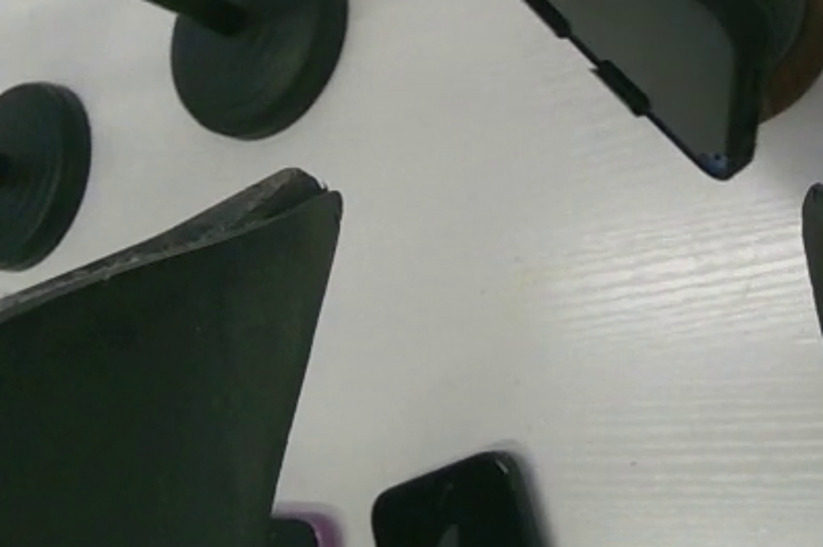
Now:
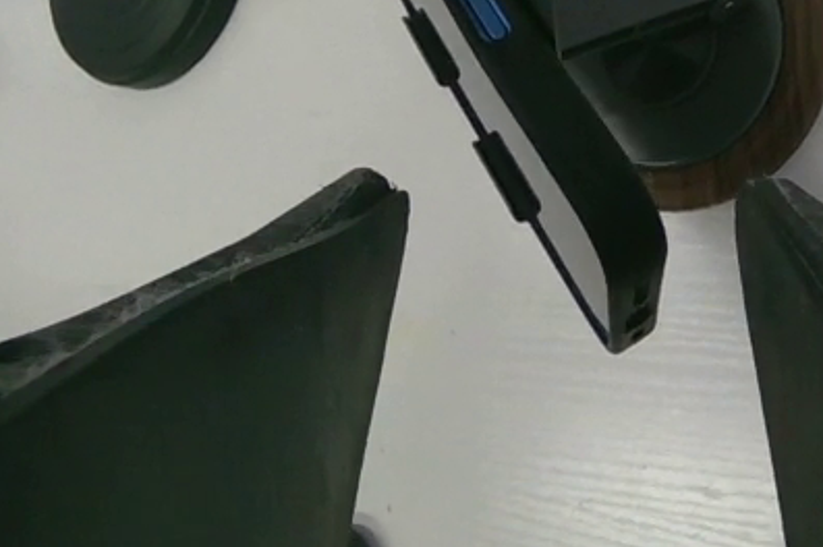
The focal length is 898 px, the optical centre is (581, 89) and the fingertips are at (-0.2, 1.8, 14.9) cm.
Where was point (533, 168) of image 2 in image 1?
[661, 41]
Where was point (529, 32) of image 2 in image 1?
out of view
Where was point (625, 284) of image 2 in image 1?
[750, 71]
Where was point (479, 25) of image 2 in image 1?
out of view
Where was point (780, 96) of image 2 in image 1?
[801, 45]
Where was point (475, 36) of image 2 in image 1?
out of view
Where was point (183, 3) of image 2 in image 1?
[296, 60]
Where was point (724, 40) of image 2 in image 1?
out of view
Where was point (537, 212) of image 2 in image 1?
[649, 106]
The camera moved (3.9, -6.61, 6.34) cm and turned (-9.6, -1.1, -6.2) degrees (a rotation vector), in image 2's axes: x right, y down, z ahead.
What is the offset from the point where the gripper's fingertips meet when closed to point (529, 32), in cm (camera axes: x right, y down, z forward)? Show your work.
Match in image 1: out of view, so can't triangulate
Depth ≈ 15.1 cm
Right of the camera = (x − centre x) × depth / focal length = (529 − 581) × 15.1 / 898 = -0.9 cm
Down from the camera = (y − centre y) × depth / focal length = (32 − 89) × 15.1 / 898 = -1.0 cm
From the fingertips = (right, down, depth) − fingertips = (-0.9, -1.0, 15.1) − (-0.2, 1.8, 14.9) = (-0.7, -2.8, 0.2) cm
Would the fingertips close on that exact spot? no
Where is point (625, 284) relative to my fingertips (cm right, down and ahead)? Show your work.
Match in image 1: (750, 71)
Lens distortion: small
With the camera's turn undone = (750, 71) rotated by (9.6, 1.1, 6.2) degrees = (780, -62)
Parallax in y = -62 − 284 = -346 px
Pixels from centre = -62 − 89 = -151 px
Depth = (focal length × move down − pixels from centre × move ahead) / parallax = (898 × (-6.61) − (-151) × 6.34) / (-346) = (-5935.78 − (-957.34)) / (-346) = -4978.44 / (-346) = 14.4 cm
Right of the camera = (x − centre x) × depth / focal length = (625 − 581) × 14.4 / 898 = 0.7 cm
Down from the camera = (y − centre y) × depth / focal length = (284 − 89) × 14.4 / 898 = 3.1 cm
From the fingertips = (right, down, depth) − fingertips = (0.7, 3.1, 14.4) − (-0.2, 1.8, 14.9) = (0.9, 1.3, -0.5) cm
Would the fingertips close on that exact spot? yes
